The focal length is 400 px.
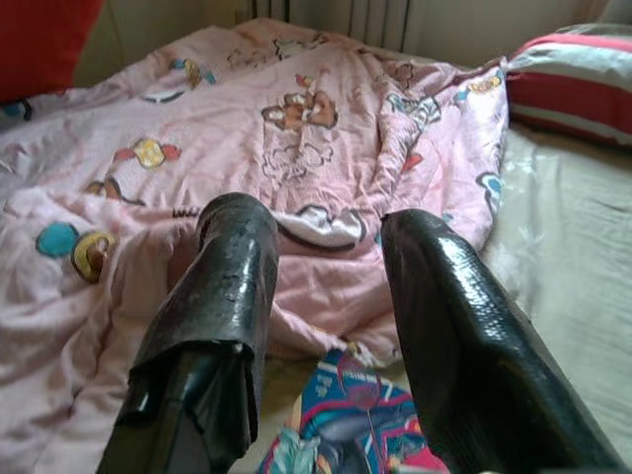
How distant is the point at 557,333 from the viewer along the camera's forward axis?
0.49 m

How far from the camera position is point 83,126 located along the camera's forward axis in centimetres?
69.3

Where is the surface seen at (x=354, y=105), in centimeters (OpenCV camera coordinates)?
(9.0, -30.9, 94.1)

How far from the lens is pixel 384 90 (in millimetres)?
985

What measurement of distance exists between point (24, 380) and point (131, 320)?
0.10 meters

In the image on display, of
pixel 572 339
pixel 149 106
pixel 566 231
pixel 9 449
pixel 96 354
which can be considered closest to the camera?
pixel 9 449

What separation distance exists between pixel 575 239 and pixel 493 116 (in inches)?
13.49

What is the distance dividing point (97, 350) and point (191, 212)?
0.21 metres

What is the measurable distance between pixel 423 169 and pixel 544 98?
1.384 ft

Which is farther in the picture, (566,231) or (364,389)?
(566,231)

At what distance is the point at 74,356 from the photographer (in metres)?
0.37

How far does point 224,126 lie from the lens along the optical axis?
81.8cm

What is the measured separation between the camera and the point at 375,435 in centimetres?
36.7

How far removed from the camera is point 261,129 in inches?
32.49

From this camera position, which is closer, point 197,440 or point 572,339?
point 197,440

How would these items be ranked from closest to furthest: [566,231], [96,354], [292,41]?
[96,354]
[566,231]
[292,41]

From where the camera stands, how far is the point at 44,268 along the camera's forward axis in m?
0.40

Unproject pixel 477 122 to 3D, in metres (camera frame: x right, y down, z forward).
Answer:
(0.346, -0.239, 0.841)

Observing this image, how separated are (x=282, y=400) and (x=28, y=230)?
0.33 metres

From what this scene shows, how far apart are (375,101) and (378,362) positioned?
0.69 m

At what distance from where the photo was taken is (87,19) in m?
0.74

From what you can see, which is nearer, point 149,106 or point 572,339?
point 572,339

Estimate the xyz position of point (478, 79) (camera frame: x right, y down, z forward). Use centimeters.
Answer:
(41.0, -39.2, 99.2)
